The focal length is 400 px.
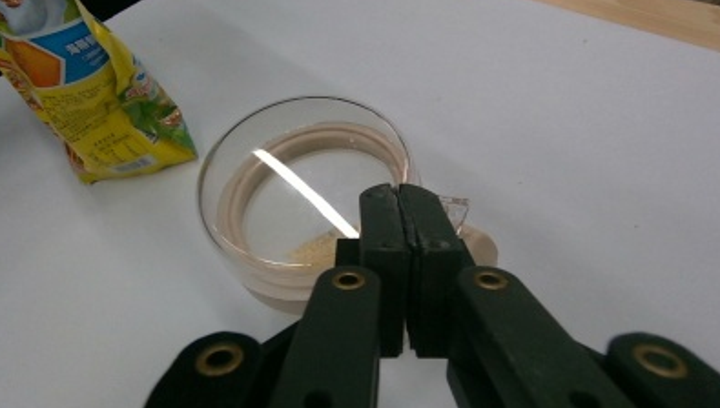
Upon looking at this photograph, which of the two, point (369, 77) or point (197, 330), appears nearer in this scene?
point (197, 330)

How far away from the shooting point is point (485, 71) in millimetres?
304

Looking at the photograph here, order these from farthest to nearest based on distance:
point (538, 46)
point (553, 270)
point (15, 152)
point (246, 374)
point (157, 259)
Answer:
point (15, 152) → point (538, 46) → point (157, 259) → point (553, 270) → point (246, 374)

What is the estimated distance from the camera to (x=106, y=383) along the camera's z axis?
220mm

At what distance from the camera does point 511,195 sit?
0.781ft

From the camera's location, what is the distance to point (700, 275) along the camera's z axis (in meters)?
0.19

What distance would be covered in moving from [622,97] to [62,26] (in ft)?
1.10

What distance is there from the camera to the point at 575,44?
0.30 metres

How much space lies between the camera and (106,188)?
0.31 m

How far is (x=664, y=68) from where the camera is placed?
0.895ft

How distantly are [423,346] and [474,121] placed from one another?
225 mm

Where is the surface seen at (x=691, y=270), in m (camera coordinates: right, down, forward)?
(0.166, 0.033, 0.195)

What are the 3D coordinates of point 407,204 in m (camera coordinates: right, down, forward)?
(0.012, 0.000, 0.101)

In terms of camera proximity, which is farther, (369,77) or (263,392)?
(369,77)

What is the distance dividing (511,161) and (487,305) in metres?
0.21

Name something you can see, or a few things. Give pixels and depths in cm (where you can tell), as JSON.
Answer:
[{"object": "clear jar", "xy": [303, 199]}, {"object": "white tabletop", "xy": [569, 124], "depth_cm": 26.1}]

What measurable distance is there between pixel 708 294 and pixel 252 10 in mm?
449

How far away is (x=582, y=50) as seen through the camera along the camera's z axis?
0.979ft
